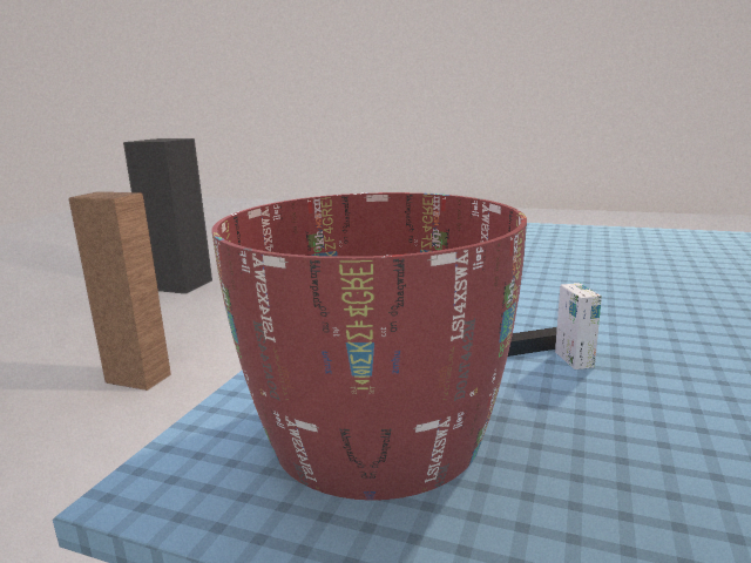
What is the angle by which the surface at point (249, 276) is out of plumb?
approx. 2°
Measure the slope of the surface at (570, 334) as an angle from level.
approx. 90°
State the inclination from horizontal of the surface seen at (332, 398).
approx. 81°
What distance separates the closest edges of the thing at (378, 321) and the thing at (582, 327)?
approx. 5.2 inches
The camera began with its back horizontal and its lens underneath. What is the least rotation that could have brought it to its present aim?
approx. 72°
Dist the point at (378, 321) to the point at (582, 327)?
approx. 13.5 inches
